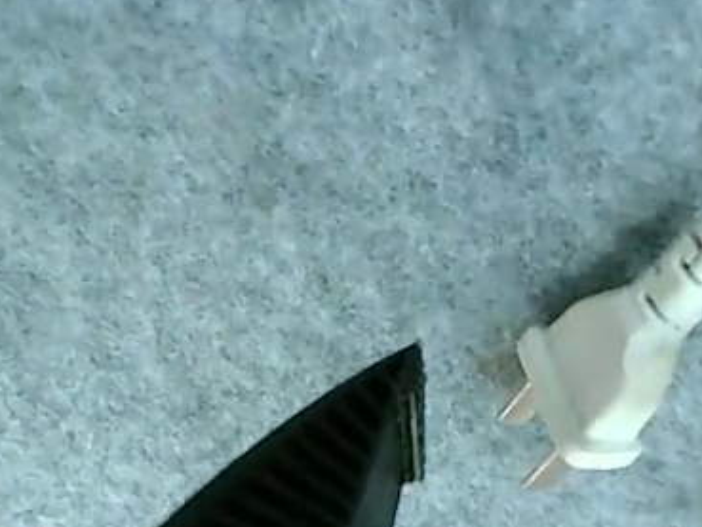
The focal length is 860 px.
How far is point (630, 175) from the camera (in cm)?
12.2
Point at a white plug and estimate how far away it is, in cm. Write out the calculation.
Pixel: (602, 364)
Endpoints: (559, 317), (670, 382)
Span in the image = √((670 − 559)² + (382 − 317)²) = 129 px
Real span ≈ 2.0 cm
Depth = focal length × real span / span in the image = 860 × 2.0 / 129 = 13.3 cm
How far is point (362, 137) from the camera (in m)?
0.13
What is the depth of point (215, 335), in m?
0.16
